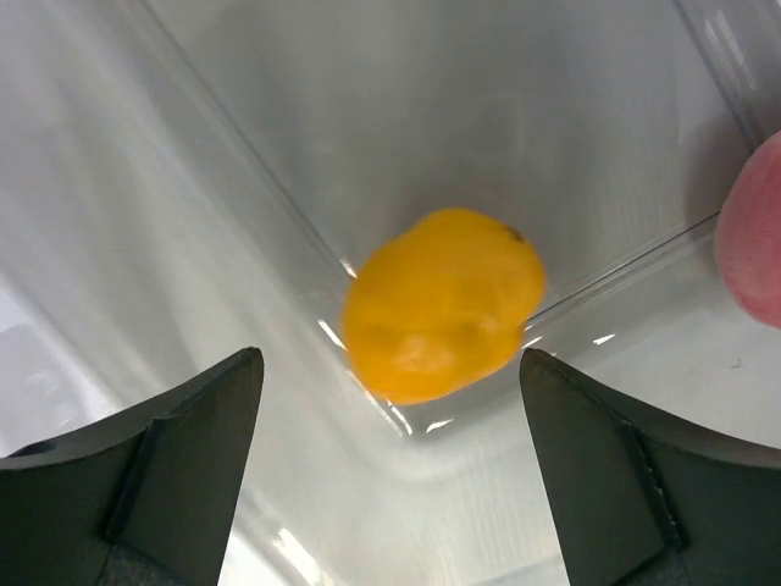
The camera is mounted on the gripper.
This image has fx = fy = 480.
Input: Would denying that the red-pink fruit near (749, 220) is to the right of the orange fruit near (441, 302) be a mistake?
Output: yes
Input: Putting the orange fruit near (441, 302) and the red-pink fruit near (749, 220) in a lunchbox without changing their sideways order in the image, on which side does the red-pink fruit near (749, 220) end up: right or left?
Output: right
